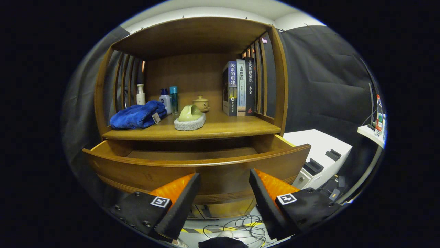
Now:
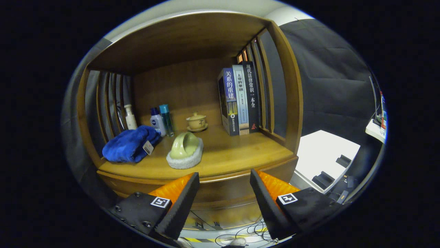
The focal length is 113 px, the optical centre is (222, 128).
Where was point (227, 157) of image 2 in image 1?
[225, 126]
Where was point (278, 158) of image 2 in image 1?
[268, 130]
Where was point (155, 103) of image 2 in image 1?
[165, 85]
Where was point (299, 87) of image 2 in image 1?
[285, 75]
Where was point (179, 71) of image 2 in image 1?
[190, 61]
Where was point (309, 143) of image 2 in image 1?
[300, 136]
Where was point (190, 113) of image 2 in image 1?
[196, 96]
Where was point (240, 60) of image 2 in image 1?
[243, 56]
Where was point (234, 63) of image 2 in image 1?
[239, 58]
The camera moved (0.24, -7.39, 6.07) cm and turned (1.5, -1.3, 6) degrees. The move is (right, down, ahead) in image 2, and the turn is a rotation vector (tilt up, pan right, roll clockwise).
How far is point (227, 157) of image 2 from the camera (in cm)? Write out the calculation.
Same point in image 1: (225, 126)
Lens distortion: too large to triangulate
Depth by eye ~ 24.4 cm
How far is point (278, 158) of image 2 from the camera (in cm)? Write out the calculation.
Same point in image 1: (268, 130)
Lens distortion: too large to triangulate
Depth by eye ~ 20.8 cm
